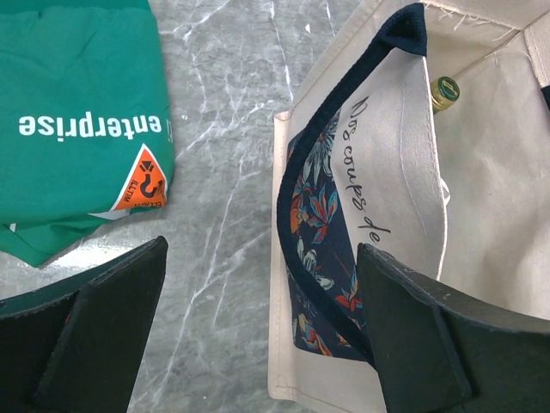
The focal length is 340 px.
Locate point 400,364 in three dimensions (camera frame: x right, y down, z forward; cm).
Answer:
(3.7, 4.5, 9.7)

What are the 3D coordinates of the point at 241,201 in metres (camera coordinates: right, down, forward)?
(-0.039, -0.008, 0.407)

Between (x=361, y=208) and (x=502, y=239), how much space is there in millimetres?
148

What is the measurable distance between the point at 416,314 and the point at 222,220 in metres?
0.322

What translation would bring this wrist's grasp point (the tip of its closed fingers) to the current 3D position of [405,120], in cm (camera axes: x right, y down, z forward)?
(8.3, -6.9, 4.8)

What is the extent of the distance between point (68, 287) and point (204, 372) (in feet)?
0.969

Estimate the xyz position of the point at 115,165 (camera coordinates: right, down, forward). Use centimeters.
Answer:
(-14.9, -4.0, 31.4)

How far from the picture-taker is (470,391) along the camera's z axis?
0.066 m

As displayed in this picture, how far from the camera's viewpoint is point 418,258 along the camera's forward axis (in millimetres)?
196

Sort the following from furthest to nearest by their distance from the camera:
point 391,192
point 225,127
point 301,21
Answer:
point 301,21 → point 225,127 → point 391,192

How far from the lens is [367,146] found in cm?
22.7

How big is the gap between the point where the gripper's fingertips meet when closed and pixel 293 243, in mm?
135

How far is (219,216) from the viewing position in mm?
393

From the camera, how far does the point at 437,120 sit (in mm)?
363

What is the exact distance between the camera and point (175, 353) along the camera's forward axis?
342 millimetres

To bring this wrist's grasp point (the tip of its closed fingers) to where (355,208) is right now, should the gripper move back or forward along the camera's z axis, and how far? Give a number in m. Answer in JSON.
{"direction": "forward", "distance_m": 0.101}

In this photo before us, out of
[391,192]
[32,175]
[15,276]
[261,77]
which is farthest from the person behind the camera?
[261,77]

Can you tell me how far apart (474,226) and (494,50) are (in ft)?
0.523

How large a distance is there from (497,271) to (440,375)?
0.263 meters

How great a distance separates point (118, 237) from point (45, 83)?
160 mm

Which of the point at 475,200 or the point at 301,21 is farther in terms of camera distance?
the point at 301,21

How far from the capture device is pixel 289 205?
29.4 cm

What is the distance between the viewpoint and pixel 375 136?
220 millimetres

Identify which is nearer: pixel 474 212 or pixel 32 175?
pixel 32 175

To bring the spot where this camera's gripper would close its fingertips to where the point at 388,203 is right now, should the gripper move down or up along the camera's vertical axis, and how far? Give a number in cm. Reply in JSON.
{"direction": "up", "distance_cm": 2.1}

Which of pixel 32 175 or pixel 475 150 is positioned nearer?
pixel 32 175

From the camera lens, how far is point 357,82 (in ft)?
0.748
